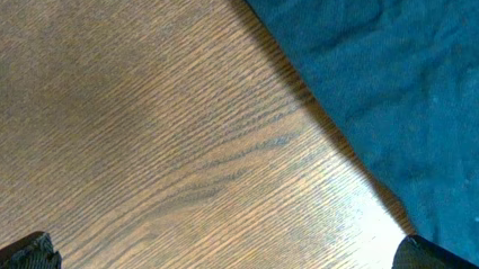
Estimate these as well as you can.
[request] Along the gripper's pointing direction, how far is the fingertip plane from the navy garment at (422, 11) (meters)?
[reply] roughly 0.120 m
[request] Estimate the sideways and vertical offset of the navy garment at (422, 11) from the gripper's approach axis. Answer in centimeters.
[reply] right: 10.0 cm; up: 4.4 cm
